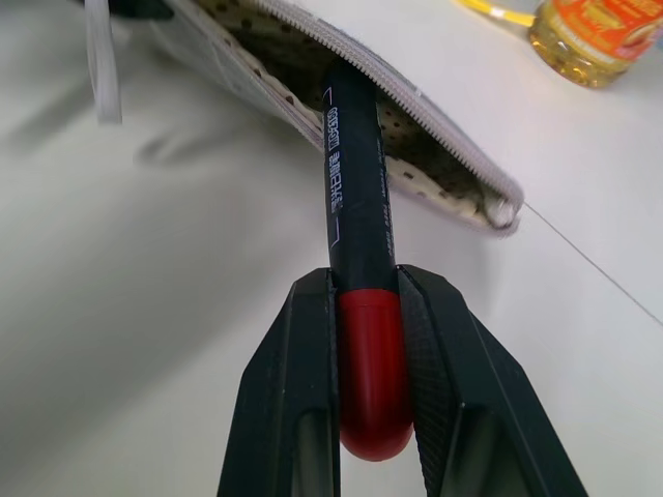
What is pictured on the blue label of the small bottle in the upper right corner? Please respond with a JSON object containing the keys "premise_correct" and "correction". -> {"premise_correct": false, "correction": "The label on the bottle is orange-red, not blue."}
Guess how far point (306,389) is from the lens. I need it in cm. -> 6.0 cm.
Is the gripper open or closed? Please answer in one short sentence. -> The gripper is closed around a black and red pen-shaped object.
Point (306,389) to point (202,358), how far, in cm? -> 11.2 cm.
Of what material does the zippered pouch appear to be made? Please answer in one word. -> Fabric
